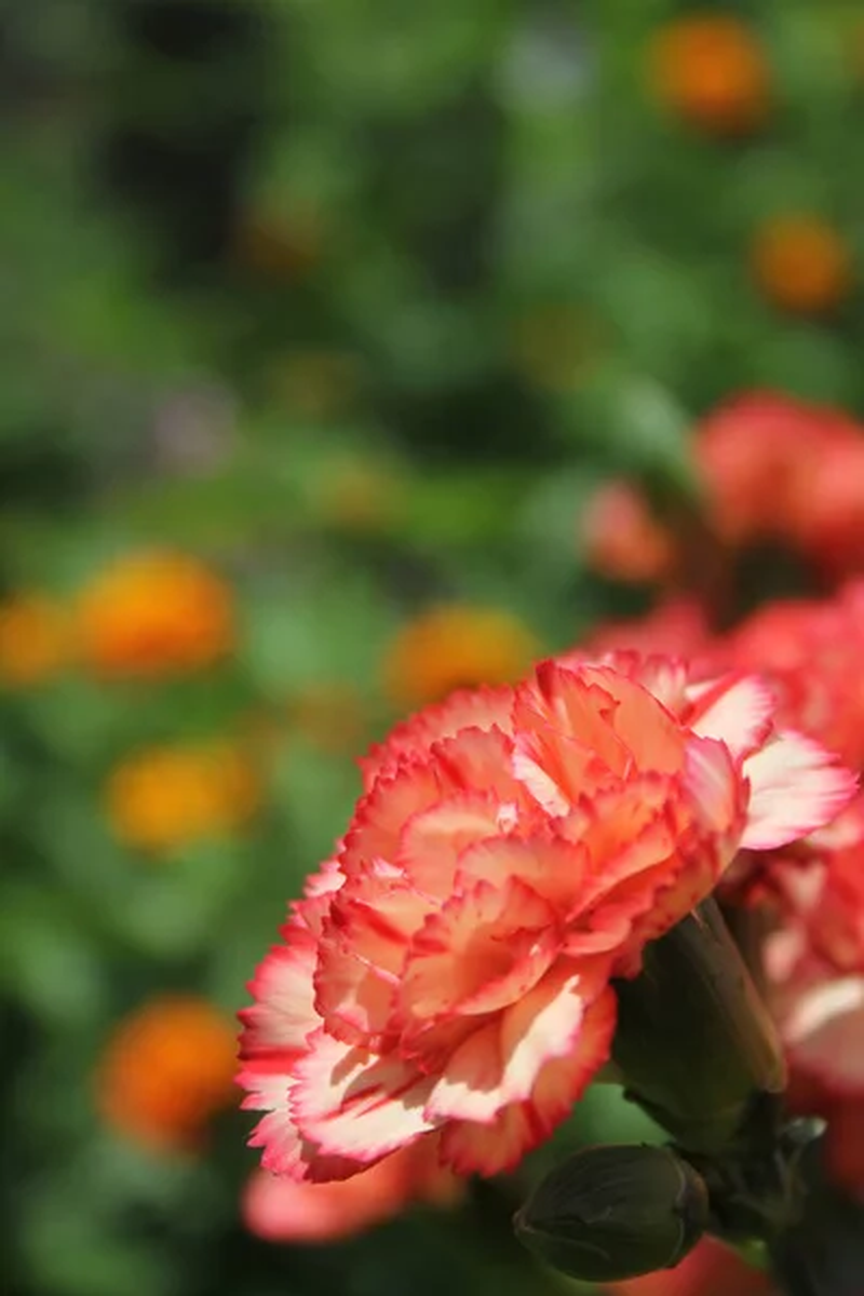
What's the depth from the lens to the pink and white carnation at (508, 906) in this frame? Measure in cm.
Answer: 25.5
